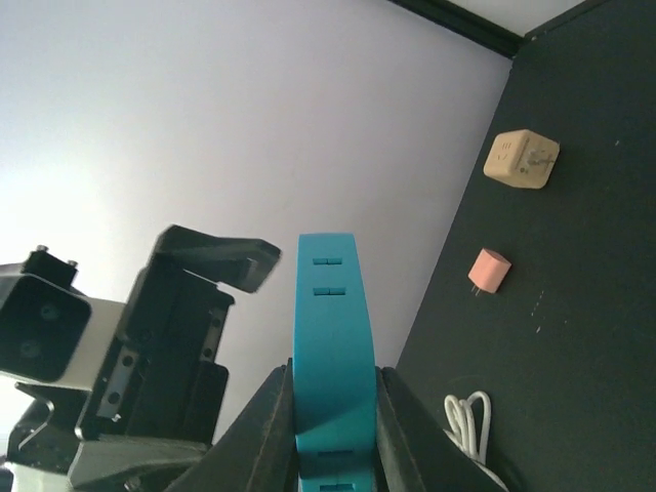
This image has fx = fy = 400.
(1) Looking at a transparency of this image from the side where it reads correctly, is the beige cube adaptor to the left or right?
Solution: right
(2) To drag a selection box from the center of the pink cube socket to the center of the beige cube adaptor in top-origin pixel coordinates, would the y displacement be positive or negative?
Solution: negative
